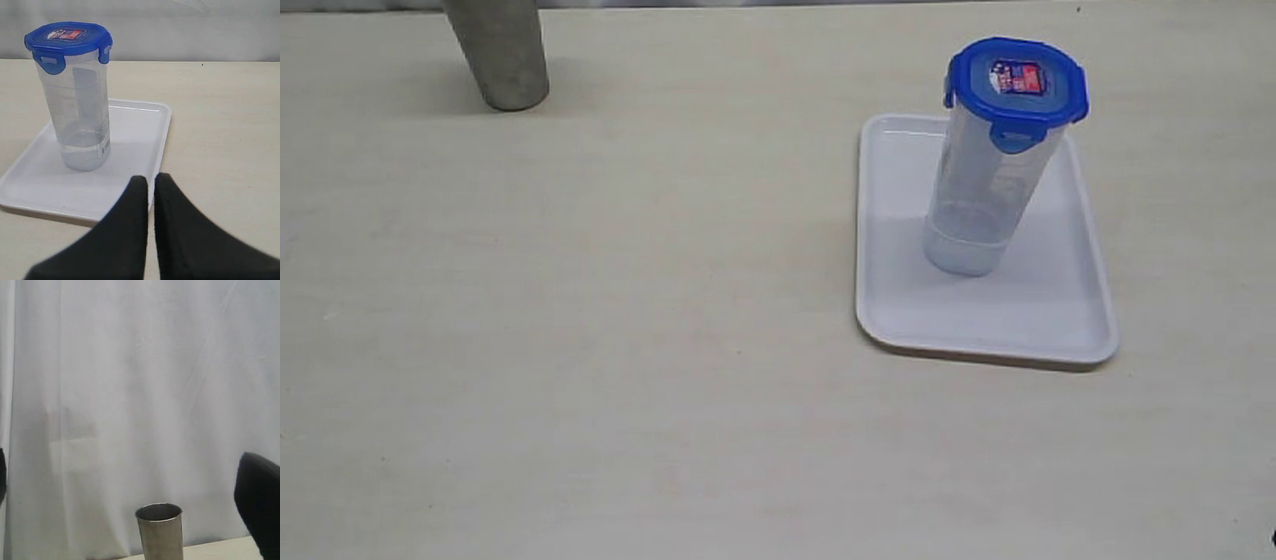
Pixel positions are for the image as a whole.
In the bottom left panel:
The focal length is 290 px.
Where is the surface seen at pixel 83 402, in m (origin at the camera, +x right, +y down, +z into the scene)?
(-0.134, -0.042, 0.667)

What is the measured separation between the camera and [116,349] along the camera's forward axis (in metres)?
0.691

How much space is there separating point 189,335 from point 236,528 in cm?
49.3

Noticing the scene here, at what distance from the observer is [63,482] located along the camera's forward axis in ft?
2.201

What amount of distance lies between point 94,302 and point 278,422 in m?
0.546

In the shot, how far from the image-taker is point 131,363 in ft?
2.284

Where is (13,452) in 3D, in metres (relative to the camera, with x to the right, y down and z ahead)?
(-0.290, 0.075, 0.650)

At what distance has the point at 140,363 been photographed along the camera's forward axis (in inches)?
27.48

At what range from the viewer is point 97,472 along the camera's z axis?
680 mm

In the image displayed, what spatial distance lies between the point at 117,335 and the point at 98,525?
45.6cm

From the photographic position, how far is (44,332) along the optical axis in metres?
0.643

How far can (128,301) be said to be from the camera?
0.698m

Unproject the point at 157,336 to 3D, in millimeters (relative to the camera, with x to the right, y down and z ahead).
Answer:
(42, -205, 704)

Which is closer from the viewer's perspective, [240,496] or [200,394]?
[240,496]

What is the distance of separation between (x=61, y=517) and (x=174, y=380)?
42.5 cm

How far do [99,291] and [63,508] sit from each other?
52.8 centimetres

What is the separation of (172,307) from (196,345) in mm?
112

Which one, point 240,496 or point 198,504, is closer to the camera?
point 240,496

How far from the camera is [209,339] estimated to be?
72.0cm

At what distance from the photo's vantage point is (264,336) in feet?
2.412

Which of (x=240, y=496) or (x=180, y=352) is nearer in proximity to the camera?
(x=240, y=496)
